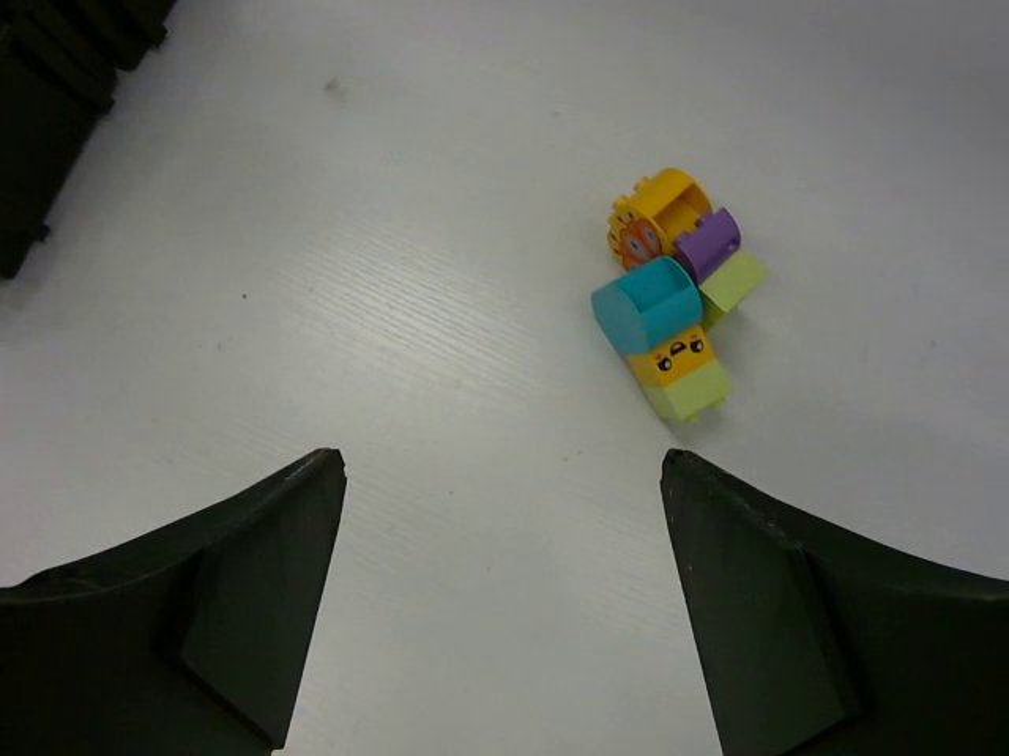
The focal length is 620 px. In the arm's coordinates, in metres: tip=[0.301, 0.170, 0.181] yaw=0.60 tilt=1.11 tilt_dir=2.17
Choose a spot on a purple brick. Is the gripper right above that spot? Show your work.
Purple brick: at (705, 248)
Going straight down, the gripper lands at: (508, 504)
Offset right in the image: about 0.095 m
Offset up in the image: about 0.116 m
Image right, in the arm's axes = (cos(yaw), sin(yaw)) = (cos(0.60), sin(0.60)) = (0.825, 0.565)
Image up, in the arm's axes = (-sin(yaw), cos(yaw)) = (-0.565, 0.825)
Move = offset right * image right + offset up * image up = 0.095 * (0.825, 0.565) + 0.116 * (-0.565, 0.825) = (0.013, 0.149) m
Target = tip + move = (0.301, 0.170) + (0.013, 0.149) = (0.314, 0.319) m
Distance to move = sqrt(0.013^2 + 0.149^2) = 0.150 m
Lined up (within 0.02 m)? 0.150 >= 0.02, so no
